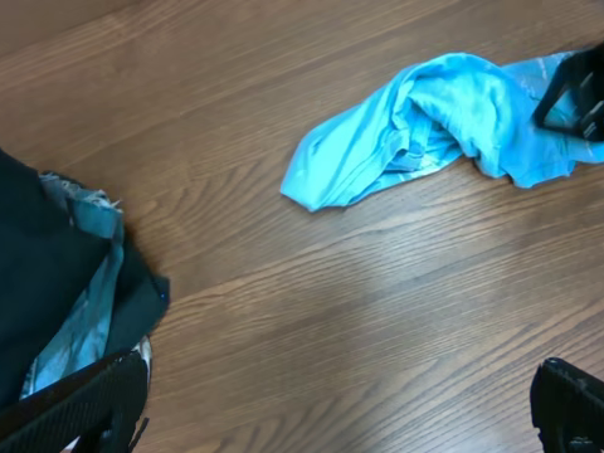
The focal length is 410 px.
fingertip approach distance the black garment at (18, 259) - 18.6 cm
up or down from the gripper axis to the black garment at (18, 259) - down
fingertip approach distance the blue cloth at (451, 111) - 36.6 cm
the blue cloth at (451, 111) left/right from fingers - 11.3 cm to the right
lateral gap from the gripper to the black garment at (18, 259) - 23.9 cm to the left
